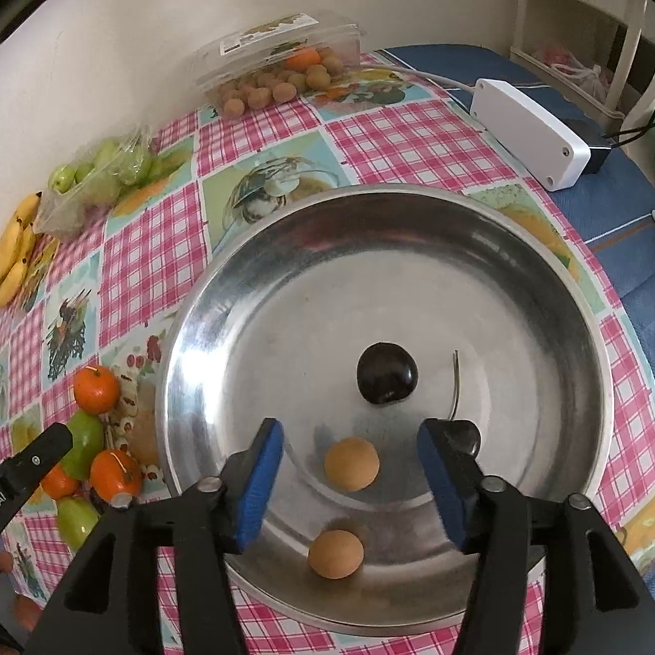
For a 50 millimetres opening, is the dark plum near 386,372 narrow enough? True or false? true
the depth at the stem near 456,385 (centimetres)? 15.4 centimetres
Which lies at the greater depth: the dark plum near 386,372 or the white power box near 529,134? the white power box
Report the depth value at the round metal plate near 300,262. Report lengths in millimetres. 177 millimetres
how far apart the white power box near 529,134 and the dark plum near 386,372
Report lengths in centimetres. 21.5 centimetres
